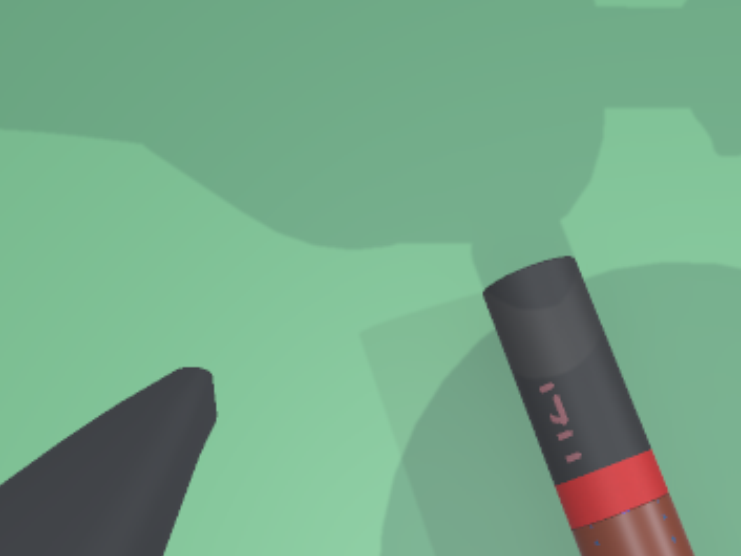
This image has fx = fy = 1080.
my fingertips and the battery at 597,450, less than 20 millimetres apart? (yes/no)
No.
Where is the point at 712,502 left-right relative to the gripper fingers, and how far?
Right 0.034 metres.
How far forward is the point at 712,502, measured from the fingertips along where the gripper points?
0.040 metres.
